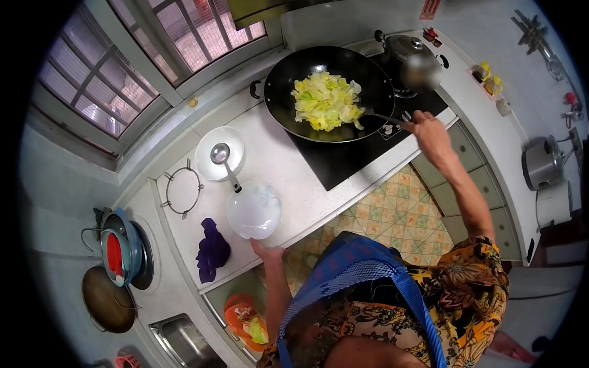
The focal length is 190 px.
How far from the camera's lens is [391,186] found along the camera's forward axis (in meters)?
1.387

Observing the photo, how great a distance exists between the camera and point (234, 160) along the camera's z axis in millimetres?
673

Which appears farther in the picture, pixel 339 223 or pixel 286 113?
pixel 339 223

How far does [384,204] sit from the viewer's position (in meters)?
1.349

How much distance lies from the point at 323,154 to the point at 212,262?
2.236ft

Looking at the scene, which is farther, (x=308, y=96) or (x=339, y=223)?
(x=339, y=223)

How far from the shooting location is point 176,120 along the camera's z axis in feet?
1.887

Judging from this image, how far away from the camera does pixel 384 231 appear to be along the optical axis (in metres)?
1.296

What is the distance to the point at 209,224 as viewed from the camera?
24.57 inches

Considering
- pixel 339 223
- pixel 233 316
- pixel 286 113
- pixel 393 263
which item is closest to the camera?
pixel 393 263

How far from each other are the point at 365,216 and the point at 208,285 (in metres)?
1.132

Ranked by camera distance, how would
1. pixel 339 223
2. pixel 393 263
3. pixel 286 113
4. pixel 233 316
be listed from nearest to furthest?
pixel 393 263 → pixel 286 113 → pixel 233 316 → pixel 339 223

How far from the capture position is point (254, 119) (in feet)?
2.387

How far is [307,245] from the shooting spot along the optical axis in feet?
4.483

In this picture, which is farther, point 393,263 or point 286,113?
point 286,113

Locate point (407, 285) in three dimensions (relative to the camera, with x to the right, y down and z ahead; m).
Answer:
(0.127, 0.133, 0.192)

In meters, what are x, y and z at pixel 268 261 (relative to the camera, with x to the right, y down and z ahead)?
(-0.110, 0.217, 0.481)

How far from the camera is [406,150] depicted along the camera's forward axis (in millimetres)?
663

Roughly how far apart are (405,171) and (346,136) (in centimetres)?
102.1

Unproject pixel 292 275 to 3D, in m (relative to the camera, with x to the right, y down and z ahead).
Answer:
(-0.121, 0.702, 1.304)

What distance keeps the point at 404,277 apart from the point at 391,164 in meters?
0.521

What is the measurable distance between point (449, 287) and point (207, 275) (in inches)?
28.93

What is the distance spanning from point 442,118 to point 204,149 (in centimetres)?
105.4
